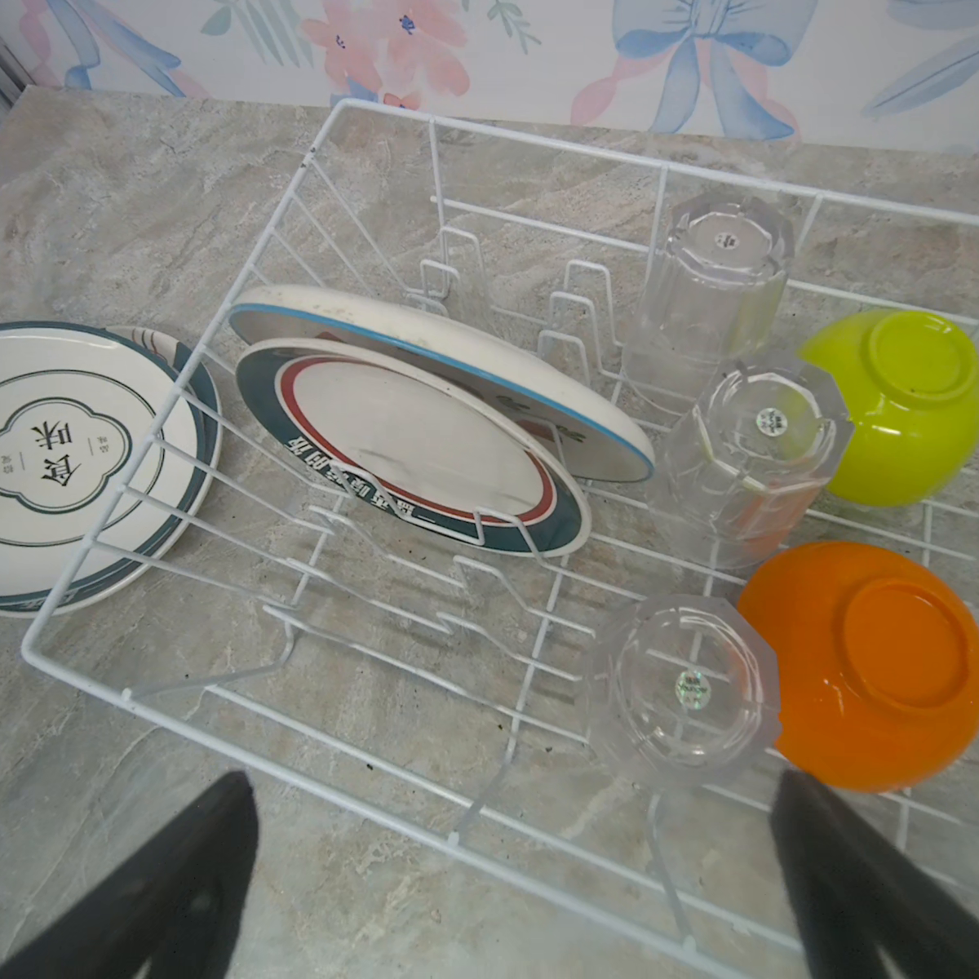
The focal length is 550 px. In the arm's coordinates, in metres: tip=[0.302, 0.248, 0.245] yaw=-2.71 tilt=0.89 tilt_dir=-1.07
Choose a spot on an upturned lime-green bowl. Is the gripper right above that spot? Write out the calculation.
Upturned lime-green bowl: at (901, 406)
Going straight down, the gripper lands at: (544, 770)
Gap right in the image ≈ 0.187 m
Gap up in the image ≈ 0.156 m
Image right, in the arm's axes = (cos(yaw), sin(yaw)) = (cos(-2.71), sin(-2.71)) = (-0.908, -0.418)
Image up, in the arm's axes = (-sin(yaw), cos(yaw)) = (0.418, -0.908)
Move = gap right × image right + gap up × image up = 0.187 × (-0.908, -0.418) + 0.156 × (0.418, -0.908) = (-0.105, -0.220) m
New position = tip + move = (0.302, 0.248) + (-0.105, -0.220) = (0.197, 0.028) m
Length of the move = √((-0.105)² + (-0.220)²) = 0.244 m
Lined up (within 0.02 m)? 0.244 ≥ 0.02, so no
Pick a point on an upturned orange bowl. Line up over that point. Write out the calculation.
Upturned orange bowl: at (876, 662)
Going straight down, the gripper lands at: (544, 770)
Gap right in the image ≈ 0.147 m
Gap up in the image ≈ 0.039 m
Image right, in the arm's axes = (cos(yaw), sin(yaw)) = (cos(-2.71), sin(-2.71)) = (-0.908, -0.418)
Image up, in the arm's axes = (-sin(yaw), cos(yaw)) = (0.418, -0.908)
Move = gap right × image right + gap up × image up = 0.147 × (-0.908, -0.418) + 0.039 × (0.418, -0.908) = (-0.117, -0.097) m
New position = tip + move = (0.302, 0.248) + (-0.117, -0.097) = (0.185, 0.151) m
Length of the move = √((-0.117)² + (-0.097)²) = 0.152 m
Lined up already (within 0.02 m)? 0.152 ≥ 0.02, so no
